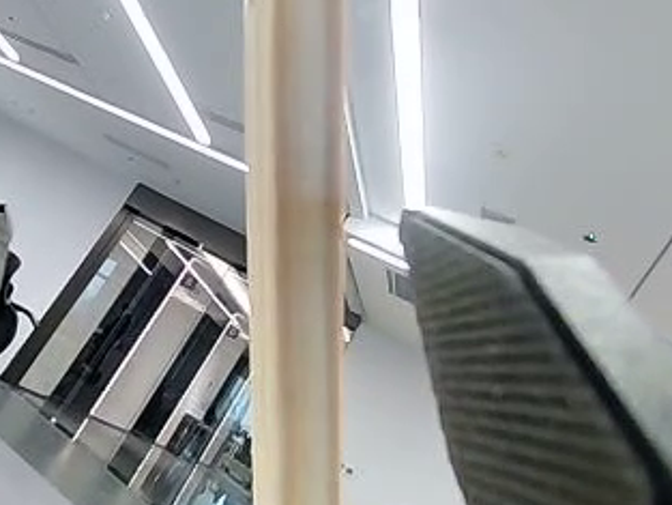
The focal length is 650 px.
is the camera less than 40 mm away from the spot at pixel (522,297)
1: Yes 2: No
2
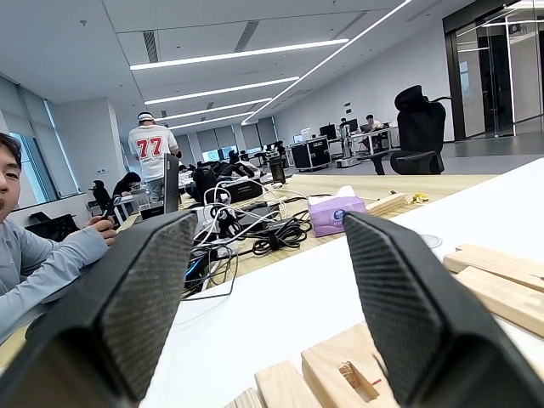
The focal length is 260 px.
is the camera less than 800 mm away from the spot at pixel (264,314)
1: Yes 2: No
1
